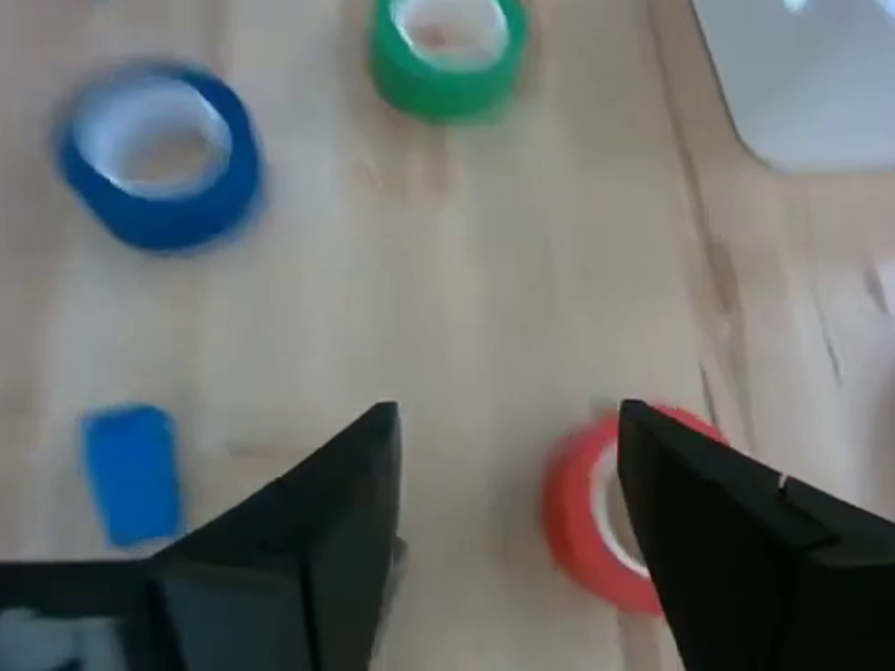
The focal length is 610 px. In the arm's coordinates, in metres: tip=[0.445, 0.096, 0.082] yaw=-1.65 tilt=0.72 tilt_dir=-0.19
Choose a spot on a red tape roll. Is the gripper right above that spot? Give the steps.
Red tape roll: at (599, 561)
Going straight down, the gripper lands at: (469, 489)
Gap right in the picture ≈ 0.035 m
Gap up in the picture ≈ -0.022 m
Picture right, in the arm's axes = (cos(yaw), sin(yaw)) = (cos(-1.65), sin(-1.65)) = (-0.079, -0.997)
Picture up, in the arm's axes = (-sin(yaw), cos(yaw)) = (0.997, -0.079)
Move = gap right × picture right + gap up × picture up = 0.035 × (-0.079, -0.997) + (-0.022) × (0.997, -0.079) = (-0.025, -0.033) m
New position = tip + move = (0.445, 0.096) + (-0.025, -0.033) = (0.420, 0.063) m
Distance to move = √((-0.025)² + (-0.033)²) = 0.041 m
Lined up (within 0.02 m)? 0.041 ≥ 0.02, so no
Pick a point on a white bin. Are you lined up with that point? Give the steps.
White bin: at (871, 82)
Going straight down, the gripper lands at: (469, 489)
Gap right in the picture ≈ 0.138 m
Gap up in the picture ≈ 0.136 m
Picture right, in the arm's axes = (cos(yaw), sin(yaw)) = (cos(-1.65), sin(-1.65)) = (-0.079, -0.997)
Picture up, in the arm's axes = (-sin(yaw), cos(yaw)) = (0.997, -0.079)
Move = gap right × picture right + gap up × picture up = 0.138 × (-0.079, -0.997) + 0.136 × (0.997, -0.079) = (0.125, -0.148) m
New position = tip + move = (0.445, 0.096) + (0.125, -0.148) = (0.570, -0.052) m
Distance to move = √(0.125² + (-0.148)²) = 0.194 m
Lined up (within 0.02 m)? 0.194 ≥ 0.02, so no
